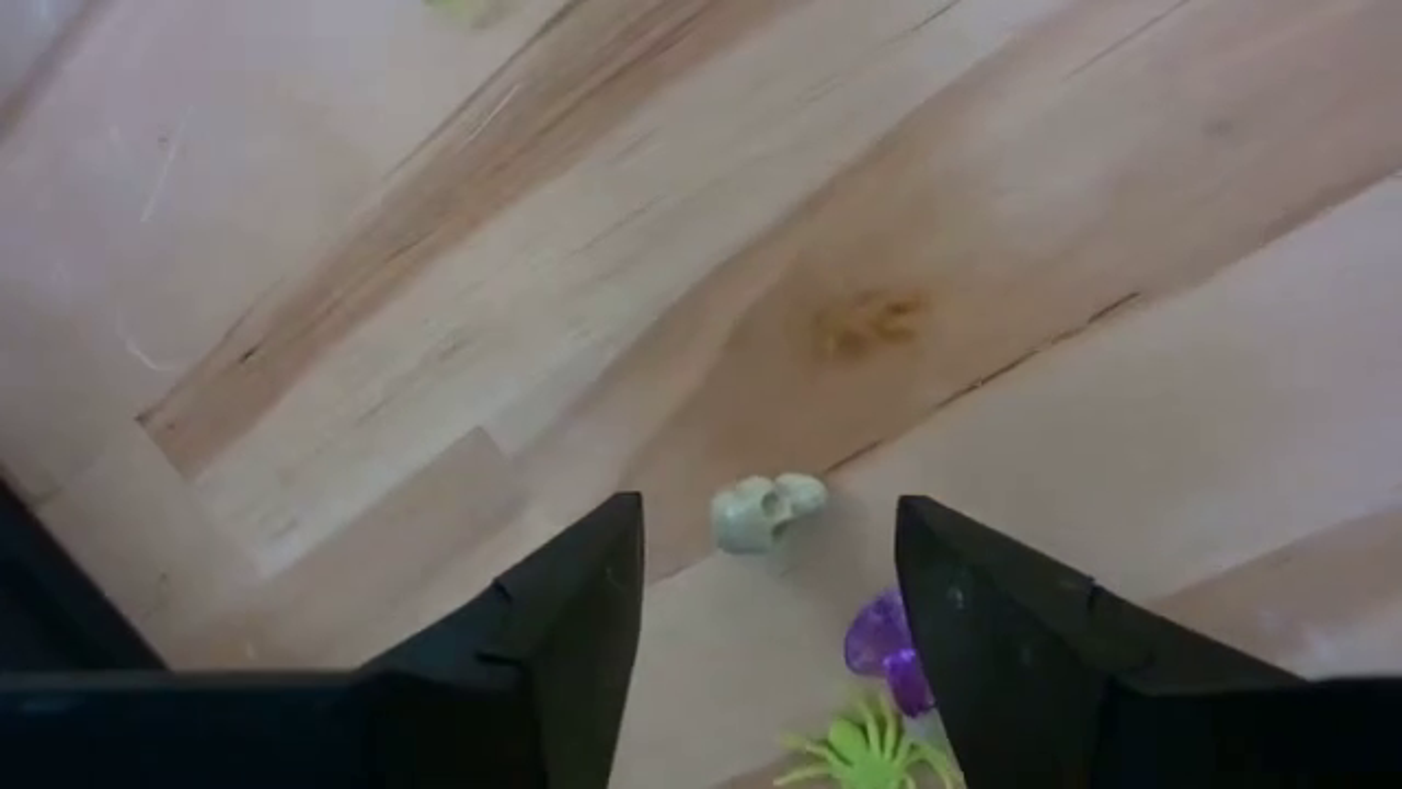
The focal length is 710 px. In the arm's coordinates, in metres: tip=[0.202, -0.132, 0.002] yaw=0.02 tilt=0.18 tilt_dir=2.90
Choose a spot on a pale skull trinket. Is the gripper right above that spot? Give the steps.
Pale skull trinket: at (767, 511)
Where the gripper would land: (780, 489)
Offset right in the image ≈ -0.002 m
Offset up in the image ≈ -0.004 m
Image right, in the arm's axes = (cos(yaw), sin(yaw)) = (cos(0.02), sin(0.02)) = (1.000, 0.020)
Image up, in the arm's axes = (-sin(yaw), cos(yaw)) = (-0.020, 1.000)
Move = offset right × image right + offset up × image up = -0.002 × (1.000, 0.020) + (-0.004) × (-0.020, 1.000) = (-0.002, -0.004) m
Goal = tip + move = (0.202, -0.132) + (-0.002, -0.004) = (0.200, -0.136) m
Distance to move = √((-0.002)² + (-0.004)²) = 0.004 m
Lined up (within 0.02 m)? 0.004 < 0.02, so yes
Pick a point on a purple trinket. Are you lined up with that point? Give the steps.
Purple trinket: at (883, 641)
Where the gripper would land: (780, 489)
Offset right in the image ≈ 0.019 m
Offset up in the image ≈ -0.028 m
Image right, in the arm's axes = (cos(yaw), sin(yaw)) = (cos(0.02), sin(0.02)) = (1.000, 0.020)
Image up, in the arm's axes = (-sin(yaw), cos(yaw)) = (-0.020, 1.000)
Move = offset right × image right + offset up × image up = 0.019 × (1.000, 0.020) + (-0.028) × (-0.020, 1.000) = (0.020, -0.028) m
Goal = tip + move = (0.202, -0.132) + (0.020, -0.028) = (0.222, -0.160) m
Distance to move = √(0.020² + (-0.028)²) = 0.034 m
Lined up (within 0.02 m)? 0.034 ≥ 0.02, so no
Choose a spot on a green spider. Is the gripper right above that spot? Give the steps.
Green spider: at (868, 755)
Where the gripper would land: (780, 489)
Offset right in the image ≈ 0.018 m
Offset up in the image ≈ -0.053 m
Image right, in the arm's axes = (cos(yaw), sin(yaw)) = (cos(0.02), sin(0.02)) = (1.000, 0.020)
Image up, in the arm's axes = (-sin(yaw), cos(yaw)) = (-0.020, 1.000)
Move = offset right × image right + offset up × image up = 0.018 × (1.000, 0.020) + (-0.053) × (-0.020, 1.000) = (0.019, -0.053) m
Goal = tip + move = (0.202, -0.132) + (0.019, -0.053) = (0.221, -0.185) m
Distance to move = √(0.019² + (-0.053)²) = 0.056 m
Lined up (within 0.02 m)? 0.056 ≥ 0.02, so no
